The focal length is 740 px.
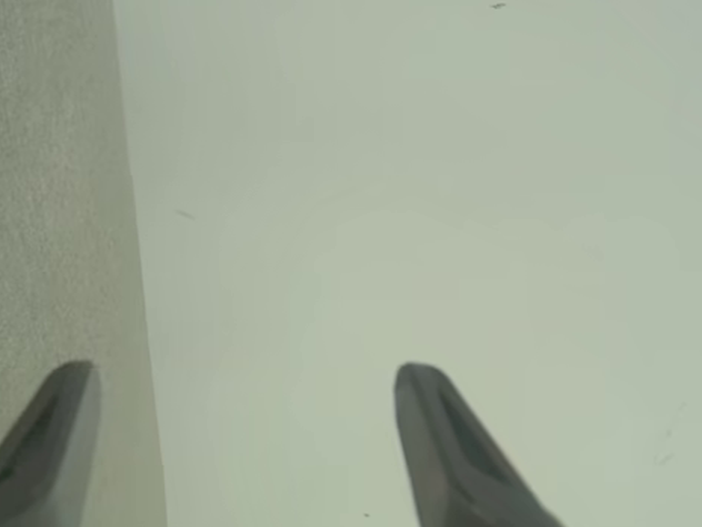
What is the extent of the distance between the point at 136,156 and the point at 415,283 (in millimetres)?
277

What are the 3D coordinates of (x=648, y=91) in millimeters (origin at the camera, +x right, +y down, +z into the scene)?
(230, -132, 642)

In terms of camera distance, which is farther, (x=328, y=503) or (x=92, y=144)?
(x=328, y=503)

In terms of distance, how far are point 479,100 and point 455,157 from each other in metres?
0.048

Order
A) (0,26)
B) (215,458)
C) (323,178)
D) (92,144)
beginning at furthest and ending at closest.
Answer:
(215,458) > (323,178) > (92,144) > (0,26)

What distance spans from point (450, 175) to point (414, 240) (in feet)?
0.210

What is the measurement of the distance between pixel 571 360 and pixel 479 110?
25.9 centimetres

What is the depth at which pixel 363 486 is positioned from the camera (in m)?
0.802

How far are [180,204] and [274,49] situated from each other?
0.152 meters

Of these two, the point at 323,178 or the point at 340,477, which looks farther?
the point at 340,477

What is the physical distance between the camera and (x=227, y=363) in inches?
28.42

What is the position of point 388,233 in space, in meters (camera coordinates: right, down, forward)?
(0.033, -0.025, 0.677)

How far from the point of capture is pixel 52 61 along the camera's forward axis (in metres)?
0.295

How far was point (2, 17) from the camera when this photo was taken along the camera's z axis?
242 millimetres

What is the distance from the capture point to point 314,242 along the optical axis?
2.216ft

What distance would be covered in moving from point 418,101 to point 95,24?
0.321 meters

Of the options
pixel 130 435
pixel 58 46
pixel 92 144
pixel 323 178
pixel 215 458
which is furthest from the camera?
pixel 215 458

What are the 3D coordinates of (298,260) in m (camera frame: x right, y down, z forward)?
(-0.048, -0.002, 0.680)

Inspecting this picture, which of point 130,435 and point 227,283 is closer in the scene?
point 130,435

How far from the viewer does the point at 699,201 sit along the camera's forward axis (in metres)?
0.679

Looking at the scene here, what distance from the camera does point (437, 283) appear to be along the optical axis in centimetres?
70.0

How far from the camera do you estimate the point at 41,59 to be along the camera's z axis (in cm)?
28.3

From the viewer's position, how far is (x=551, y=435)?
2.525ft
